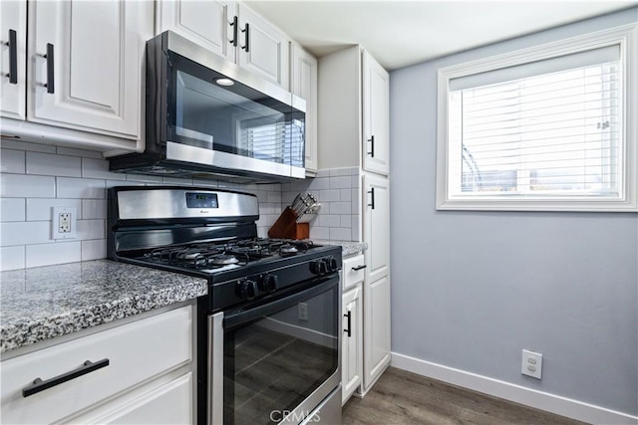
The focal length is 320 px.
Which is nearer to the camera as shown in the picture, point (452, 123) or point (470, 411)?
point (470, 411)

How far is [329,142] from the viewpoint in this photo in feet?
6.70

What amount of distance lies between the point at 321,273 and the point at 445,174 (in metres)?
1.25

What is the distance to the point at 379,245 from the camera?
2.15 m

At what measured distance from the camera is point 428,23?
1.76 m

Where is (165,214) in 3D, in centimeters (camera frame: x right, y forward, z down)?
(-67, 139, 1)

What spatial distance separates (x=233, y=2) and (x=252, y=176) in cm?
81

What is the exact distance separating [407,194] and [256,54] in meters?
1.36

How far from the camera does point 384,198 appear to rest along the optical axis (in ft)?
7.38

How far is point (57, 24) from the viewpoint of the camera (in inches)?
36.3

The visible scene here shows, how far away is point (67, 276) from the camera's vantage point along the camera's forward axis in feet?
3.18

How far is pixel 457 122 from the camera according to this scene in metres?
2.17

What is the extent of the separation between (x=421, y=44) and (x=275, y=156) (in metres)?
1.22

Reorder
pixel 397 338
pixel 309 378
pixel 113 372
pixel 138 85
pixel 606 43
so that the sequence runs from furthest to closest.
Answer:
pixel 397 338 → pixel 606 43 → pixel 309 378 → pixel 138 85 → pixel 113 372

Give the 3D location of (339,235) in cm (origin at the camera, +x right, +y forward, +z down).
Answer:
(13, 201, 15)

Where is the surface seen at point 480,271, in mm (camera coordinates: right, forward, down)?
(1041, 2037, 378)

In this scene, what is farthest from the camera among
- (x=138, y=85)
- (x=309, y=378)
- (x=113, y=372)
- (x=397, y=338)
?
(x=397, y=338)

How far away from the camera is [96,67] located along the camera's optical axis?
3.33ft

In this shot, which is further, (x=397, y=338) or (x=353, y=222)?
(x=397, y=338)

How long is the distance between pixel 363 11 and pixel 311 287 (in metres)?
1.41

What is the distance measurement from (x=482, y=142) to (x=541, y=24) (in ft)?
2.29

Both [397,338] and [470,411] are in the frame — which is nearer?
[470,411]

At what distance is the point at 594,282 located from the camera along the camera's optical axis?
1729 millimetres
